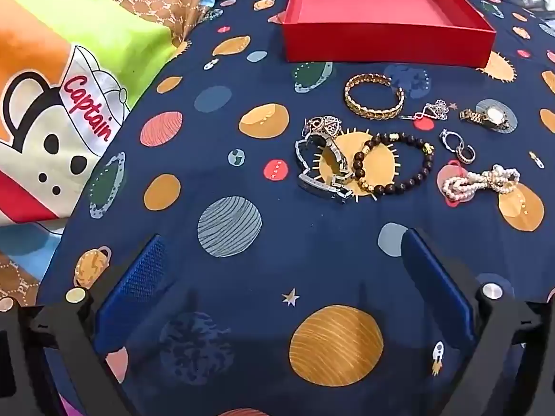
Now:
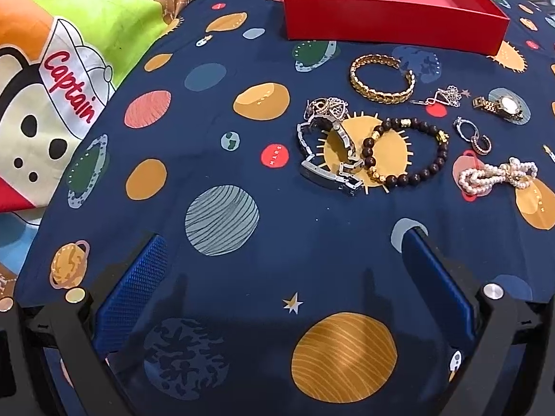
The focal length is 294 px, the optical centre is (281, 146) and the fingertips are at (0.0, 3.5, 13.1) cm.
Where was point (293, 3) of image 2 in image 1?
[291, 28]
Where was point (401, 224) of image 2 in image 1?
[389, 228]
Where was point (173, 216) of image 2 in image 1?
[186, 224]
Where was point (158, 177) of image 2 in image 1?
[172, 189]
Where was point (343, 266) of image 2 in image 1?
[335, 265]
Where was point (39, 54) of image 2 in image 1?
[59, 78]
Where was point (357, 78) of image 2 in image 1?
[350, 97]
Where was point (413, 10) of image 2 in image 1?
[403, 30]
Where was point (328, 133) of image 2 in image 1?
[323, 149]
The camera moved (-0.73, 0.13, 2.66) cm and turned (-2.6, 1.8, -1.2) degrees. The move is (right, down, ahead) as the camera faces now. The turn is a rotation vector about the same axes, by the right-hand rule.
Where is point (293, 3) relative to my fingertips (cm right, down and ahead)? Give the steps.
In image 1: (291, 28)
Lens distortion: too large to triangulate
Depth by eye ≈ 25.5 cm
Right of the camera ≈ 1.1 cm
Down from the camera ≈ -13.6 cm
From the fingertips = (right, down, depth) - fingertips = (1.1, -13.6, 25.5) - (0.0, 3.5, 13.1) = (1.1, -17.1, 12.4) cm
Between the fingers? no
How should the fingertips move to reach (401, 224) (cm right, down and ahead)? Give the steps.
In image 1: (389, 228)
Lens distortion: too large to triangulate
Depth by eye ≈ 16.4 cm
Right of the camera ≈ 7.3 cm
Down from the camera ≈ 4.7 cm
From the fingertips = (right, down, depth) - fingertips = (7.3, 4.7, 16.4) - (0.0, 3.5, 13.1) = (7.3, 1.2, 3.3) cm
Between the fingers? no
